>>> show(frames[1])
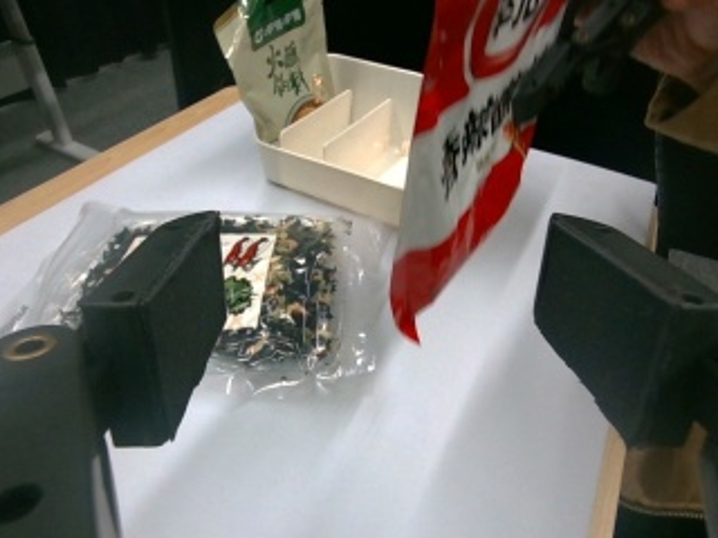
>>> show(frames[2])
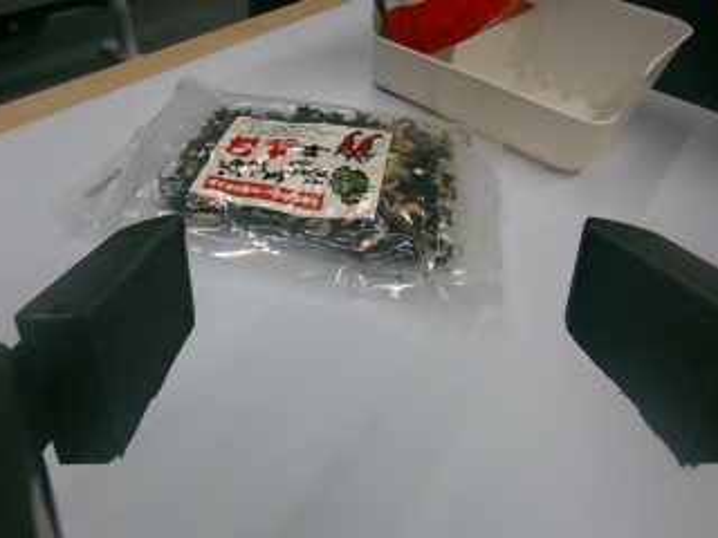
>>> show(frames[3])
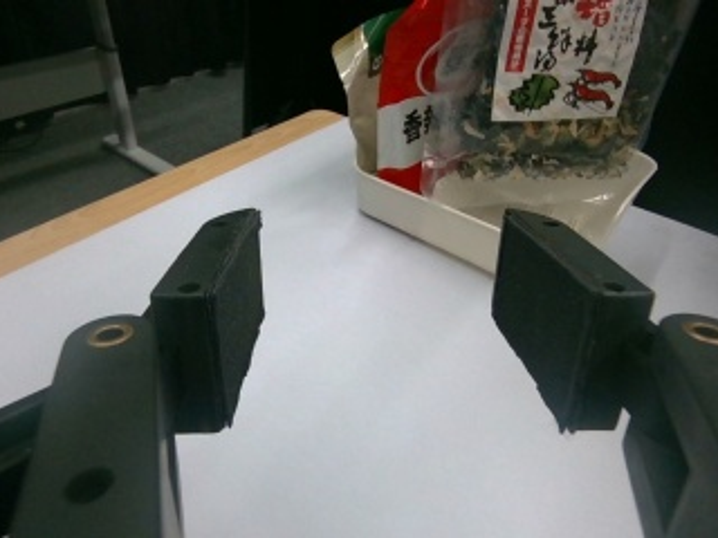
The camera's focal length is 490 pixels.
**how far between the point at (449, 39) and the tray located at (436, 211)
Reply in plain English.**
The point at (449, 39) and the tray located at (436, 211) are 133 mm apart.

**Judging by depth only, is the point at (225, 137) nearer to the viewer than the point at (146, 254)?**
no

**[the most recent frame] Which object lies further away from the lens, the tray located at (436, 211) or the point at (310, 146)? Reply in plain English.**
Of the tray located at (436, 211) and the point at (310, 146), the more remote from the camera is the point at (310, 146).

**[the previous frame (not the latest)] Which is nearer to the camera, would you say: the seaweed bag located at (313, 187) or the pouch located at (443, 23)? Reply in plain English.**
Of the seaweed bag located at (313, 187) and the pouch located at (443, 23), the one in front from the camera's view is the seaweed bag.

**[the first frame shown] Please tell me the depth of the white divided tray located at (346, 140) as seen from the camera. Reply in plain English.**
The range from the camera to the white divided tray located at (346, 140) is 473 mm.

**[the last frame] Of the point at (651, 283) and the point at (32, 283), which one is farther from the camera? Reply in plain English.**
For the point at (32, 283) versus the point at (651, 283), the deeper object is the point at (651, 283).

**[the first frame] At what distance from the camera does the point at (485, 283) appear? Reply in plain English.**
The z-distance from the camera to the point at (485, 283) is 406 mm.

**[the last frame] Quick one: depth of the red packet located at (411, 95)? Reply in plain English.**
The distance between the lens and the red packet located at (411, 95) is 395 mm.

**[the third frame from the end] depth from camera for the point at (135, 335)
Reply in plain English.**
The distance from the camera to the point at (135, 335) is 76 mm.

